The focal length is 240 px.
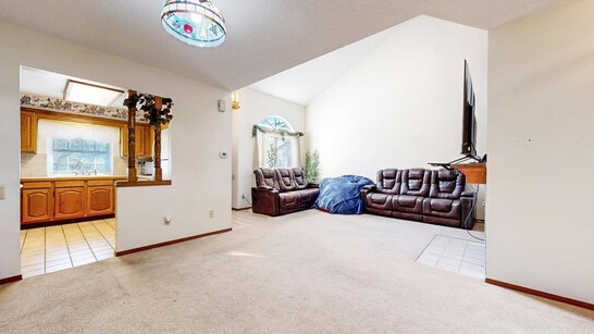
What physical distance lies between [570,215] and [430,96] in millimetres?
3993

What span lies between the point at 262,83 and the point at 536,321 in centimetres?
553

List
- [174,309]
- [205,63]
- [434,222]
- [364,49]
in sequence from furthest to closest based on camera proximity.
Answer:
[364,49] → [434,222] → [205,63] → [174,309]

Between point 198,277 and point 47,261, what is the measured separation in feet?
5.81

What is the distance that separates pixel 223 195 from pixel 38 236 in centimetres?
259

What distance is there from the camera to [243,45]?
232cm

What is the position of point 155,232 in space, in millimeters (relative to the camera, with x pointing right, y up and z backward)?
(-1772, -812, -2874)

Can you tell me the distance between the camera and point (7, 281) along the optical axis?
1.94 metres

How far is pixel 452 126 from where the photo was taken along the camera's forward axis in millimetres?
4985

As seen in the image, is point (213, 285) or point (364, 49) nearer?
point (213, 285)

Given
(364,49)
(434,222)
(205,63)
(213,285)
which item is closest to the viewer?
(213,285)

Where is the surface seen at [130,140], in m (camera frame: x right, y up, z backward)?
(-1.96, 0.30, -2.70)

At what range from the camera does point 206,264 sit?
2387 millimetres

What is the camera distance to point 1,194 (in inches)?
75.6

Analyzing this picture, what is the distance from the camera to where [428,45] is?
5274 millimetres

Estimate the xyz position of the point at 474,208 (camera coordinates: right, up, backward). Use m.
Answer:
(3.19, -0.75, -4.41)

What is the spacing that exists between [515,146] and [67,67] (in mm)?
4111

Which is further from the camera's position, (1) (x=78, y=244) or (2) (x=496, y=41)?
(1) (x=78, y=244)

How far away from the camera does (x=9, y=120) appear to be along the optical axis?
1.94m

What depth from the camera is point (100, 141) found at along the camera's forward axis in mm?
4642

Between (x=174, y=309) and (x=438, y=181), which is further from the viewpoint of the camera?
(x=438, y=181)

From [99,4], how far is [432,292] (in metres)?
3.40

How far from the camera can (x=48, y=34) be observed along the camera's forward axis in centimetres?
209
